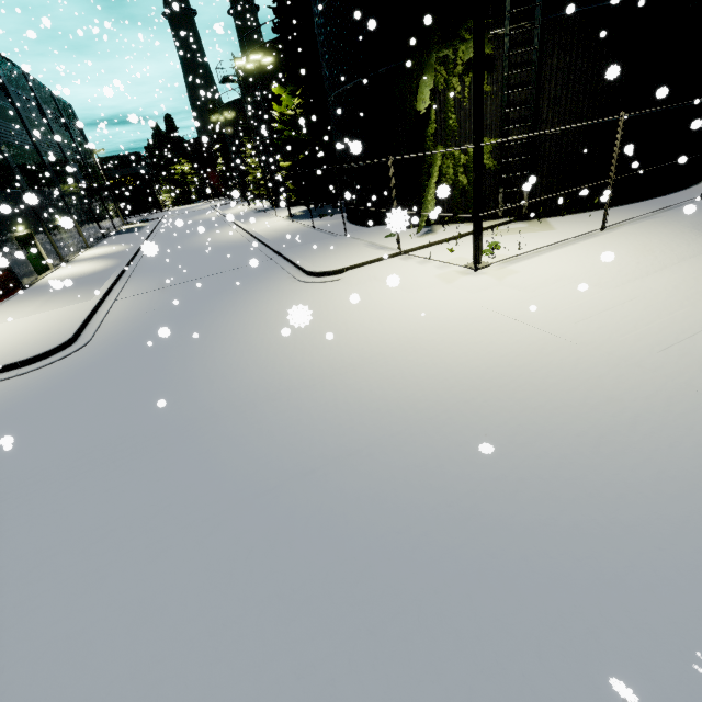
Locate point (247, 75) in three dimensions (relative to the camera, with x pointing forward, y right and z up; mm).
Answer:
(30672, -9058, 24106)

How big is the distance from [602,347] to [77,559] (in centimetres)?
796

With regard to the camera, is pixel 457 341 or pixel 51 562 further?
pixel 457 341

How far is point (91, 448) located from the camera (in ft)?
19.1

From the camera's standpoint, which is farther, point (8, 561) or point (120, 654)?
point (8, 561)

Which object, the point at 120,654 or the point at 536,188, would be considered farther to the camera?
the point at 536,188

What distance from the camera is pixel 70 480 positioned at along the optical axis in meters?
5.20

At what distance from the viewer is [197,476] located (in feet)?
15.9

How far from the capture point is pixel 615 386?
501 centimetres

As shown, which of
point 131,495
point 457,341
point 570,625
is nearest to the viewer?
point 570,625

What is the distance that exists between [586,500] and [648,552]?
603 mm

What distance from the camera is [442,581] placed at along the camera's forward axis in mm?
3170

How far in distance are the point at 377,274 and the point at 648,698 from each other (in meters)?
10.1

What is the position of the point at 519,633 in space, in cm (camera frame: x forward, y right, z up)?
(276, 132, -222)

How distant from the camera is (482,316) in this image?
24.9 feet

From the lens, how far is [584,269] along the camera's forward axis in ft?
28.4

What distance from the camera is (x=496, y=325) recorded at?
714 cm

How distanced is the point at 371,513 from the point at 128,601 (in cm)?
256

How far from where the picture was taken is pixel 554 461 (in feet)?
13.4

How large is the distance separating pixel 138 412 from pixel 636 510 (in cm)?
742

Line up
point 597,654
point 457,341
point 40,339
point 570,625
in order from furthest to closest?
1. point 40,339
2. point 457,341
3. point 570,625
4. point 597,654

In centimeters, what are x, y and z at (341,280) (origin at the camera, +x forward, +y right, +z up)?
(1148, -31, 231)

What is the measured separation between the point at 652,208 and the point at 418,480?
14323 millimetres
